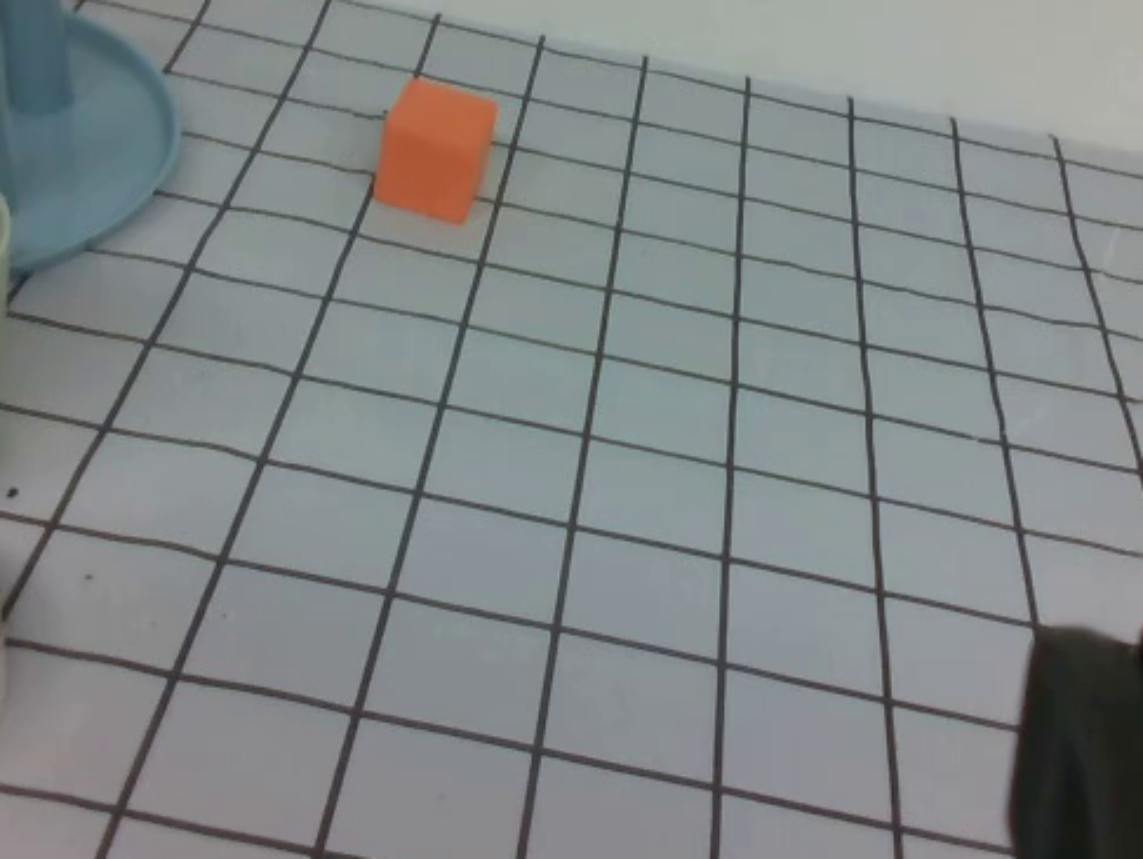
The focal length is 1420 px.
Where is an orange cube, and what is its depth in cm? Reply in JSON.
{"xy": [436, 137], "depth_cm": 51.4}
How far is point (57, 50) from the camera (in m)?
0.510
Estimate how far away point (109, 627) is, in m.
0.369
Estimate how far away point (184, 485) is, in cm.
41.0
